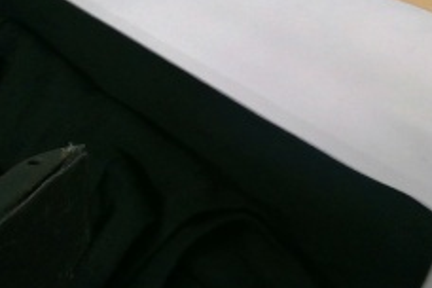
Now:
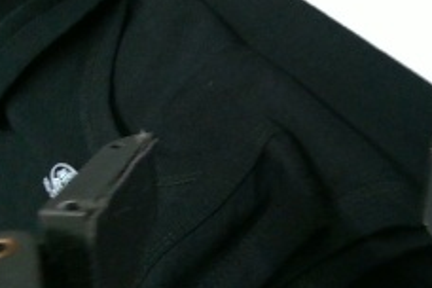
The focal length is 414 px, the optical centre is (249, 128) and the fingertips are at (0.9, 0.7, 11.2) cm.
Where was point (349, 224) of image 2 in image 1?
[173, 217]
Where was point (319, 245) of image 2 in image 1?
[150, 237]
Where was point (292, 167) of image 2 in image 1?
[127, 182]
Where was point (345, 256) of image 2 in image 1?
[171, 241]
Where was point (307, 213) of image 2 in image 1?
[140, 215]
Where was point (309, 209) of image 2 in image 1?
[141, 212]
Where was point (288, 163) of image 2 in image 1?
[123, 180]
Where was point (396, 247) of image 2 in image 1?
[205, 227]
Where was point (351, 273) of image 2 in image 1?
[176, 253]
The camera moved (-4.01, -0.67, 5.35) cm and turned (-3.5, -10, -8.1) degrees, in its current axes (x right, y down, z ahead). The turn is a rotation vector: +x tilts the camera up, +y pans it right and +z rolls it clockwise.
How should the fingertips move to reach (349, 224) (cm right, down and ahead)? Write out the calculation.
Same point in image 1: (173, 217)
Lens distortion: small
Without the rotation = (173, 217) rotated by (3.5, 10, 8.1) degrees = (237, 183)
Shift in x = 237 - 349 = -112 px
Pixels from centre = 237 - 249 = -12 px
Depth = (focal length * move right - pixels from centre * move ahead) / shift = (414 * (-4.01) - (-12) * 5.35) / (-112) = (-1660.14 - (-64.2)) / (-112) = -1595.94 / (-112) = 14.2 cm
Right of the camera = (x - centre x) * depth / focal length = (349 - 249) * 14.2 / 414 = 3.4 cm
Down from the camera = (y - centre y) * depth / focal length = (224 - 128) * 14.2 / 414 = 3.3 cm
From the fingertips = (right, down, depth) - fingertips = (3.4, 3.3, 14.2) - (0.9, 0.7, 11.2) = (2.5, 2.6, 3.0) cm
Between the fingers? no
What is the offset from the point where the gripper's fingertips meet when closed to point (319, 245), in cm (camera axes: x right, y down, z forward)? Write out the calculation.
Same point in image 1: (150, 237)
Lens distortion: small
Without the rotation = (150, 237) rotated by (3.5, 10, 8.1) degrees = (213, 198)
Shift in x = 213 - 319 = -106 px
Pixels from centre = 213 - 249 = -36 px
Depth = (focal length * move right - pixels from centre * move ahead) / shift = (414 * (-4.01) - (-36) * 5.35) / (-106) = (-1660.14 - (-192.6)) / (-106) = -1467.54 / (-106) = 13.8 cm
Right of the camera = (x - centre x) * depth / focal length = (319 - 249) * 13.8 / 414 = 2.3 cm
Down from the camera = (y - centre y) * depth / focal length = (245 - 128) * 13.8 / 414 = 3.9 cm
From the fingertips = (right, down, depth) - fingertips = (2.3, 3.9, 13.8) - (0.9, 0.7, 11.2) = (1.4, 3.2, 2.6) cm
Between the fingers? no
